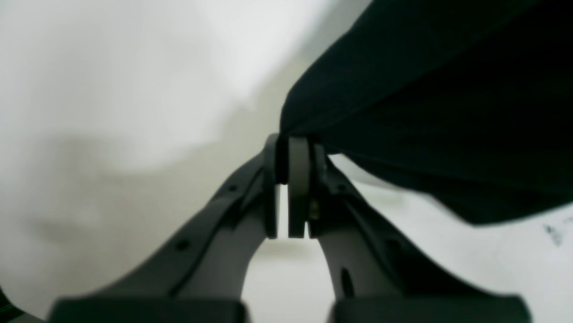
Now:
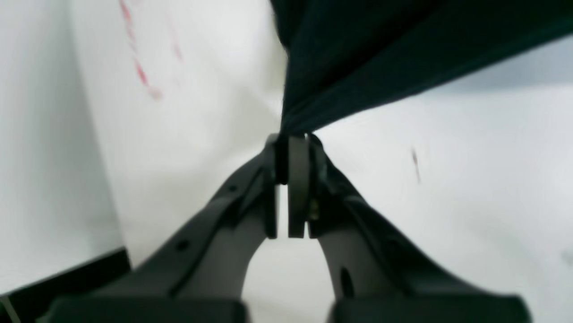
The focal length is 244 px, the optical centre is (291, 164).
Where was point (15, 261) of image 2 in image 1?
out of view
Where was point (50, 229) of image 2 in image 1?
out of view
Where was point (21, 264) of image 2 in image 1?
out of view
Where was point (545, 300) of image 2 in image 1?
[502, 283]
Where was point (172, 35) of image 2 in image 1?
out of view
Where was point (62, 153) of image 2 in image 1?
out of view
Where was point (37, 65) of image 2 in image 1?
out of view
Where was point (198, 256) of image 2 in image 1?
on the gripper
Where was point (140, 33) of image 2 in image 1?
out of view
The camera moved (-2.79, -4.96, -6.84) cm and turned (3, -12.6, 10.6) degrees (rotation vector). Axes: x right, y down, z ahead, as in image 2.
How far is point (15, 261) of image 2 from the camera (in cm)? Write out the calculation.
Match in image 1: out of view, so can't triangulate
Estimated depth ~ 38.6 cm
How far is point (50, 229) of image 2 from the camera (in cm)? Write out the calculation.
Match in image 1: out of view, so can't triangulate
Estimated depth ~ 42.3 cm
